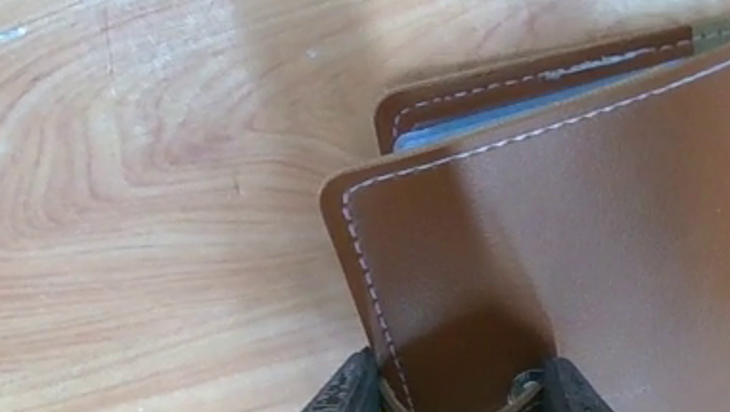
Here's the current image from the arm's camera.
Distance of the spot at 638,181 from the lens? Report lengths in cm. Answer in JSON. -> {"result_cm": 13.4}
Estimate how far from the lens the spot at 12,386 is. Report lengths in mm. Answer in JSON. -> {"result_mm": 166}
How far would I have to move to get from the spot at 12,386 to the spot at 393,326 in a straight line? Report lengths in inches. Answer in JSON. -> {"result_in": 3.1}
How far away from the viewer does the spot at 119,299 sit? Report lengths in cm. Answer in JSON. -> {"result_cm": 16.0}
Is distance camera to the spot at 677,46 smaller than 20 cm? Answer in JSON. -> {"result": true}
